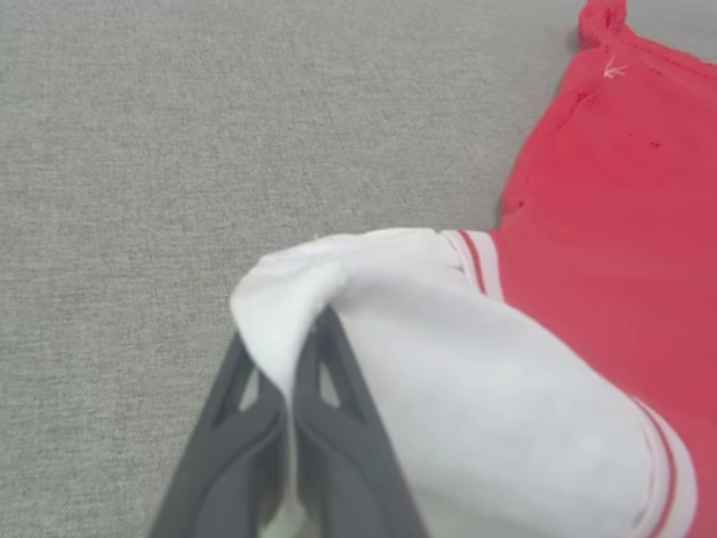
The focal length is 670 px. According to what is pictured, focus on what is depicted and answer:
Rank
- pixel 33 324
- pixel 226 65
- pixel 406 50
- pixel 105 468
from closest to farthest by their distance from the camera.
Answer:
pixel 105 468, pixel 33 324, pixel 226 65, pixel 406 50

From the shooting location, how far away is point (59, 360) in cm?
19.7

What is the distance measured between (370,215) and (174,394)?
10.5 centimetres

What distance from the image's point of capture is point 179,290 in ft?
0.730

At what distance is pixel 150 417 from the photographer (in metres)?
0.192

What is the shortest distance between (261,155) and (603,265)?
0.146m

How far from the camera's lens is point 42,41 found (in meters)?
0.307

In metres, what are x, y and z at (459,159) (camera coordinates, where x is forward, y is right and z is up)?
(0.296, 0.045, 0.048)

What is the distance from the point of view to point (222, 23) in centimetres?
34.3

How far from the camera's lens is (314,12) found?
14.55 inches

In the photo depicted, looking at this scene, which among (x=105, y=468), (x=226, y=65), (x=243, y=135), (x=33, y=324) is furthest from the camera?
(x=226, y=65)

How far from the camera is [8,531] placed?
0.543 feet

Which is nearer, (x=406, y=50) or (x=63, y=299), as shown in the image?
(x=63, y=299)

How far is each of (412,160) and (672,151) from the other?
0.147 m

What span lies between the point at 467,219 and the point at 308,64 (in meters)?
0.122

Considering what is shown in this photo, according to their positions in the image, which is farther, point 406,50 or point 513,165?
point 406,50

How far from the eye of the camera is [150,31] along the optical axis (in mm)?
329

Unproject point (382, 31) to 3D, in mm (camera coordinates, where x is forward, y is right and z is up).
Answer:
(366, 13, 130)

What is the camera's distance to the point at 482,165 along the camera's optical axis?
29.6cm

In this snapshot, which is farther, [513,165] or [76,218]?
[513,165]

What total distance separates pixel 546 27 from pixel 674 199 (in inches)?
5.64

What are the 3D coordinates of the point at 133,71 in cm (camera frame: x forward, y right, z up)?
(30.1, -10.3, 9.1)

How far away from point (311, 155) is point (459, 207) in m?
0.065
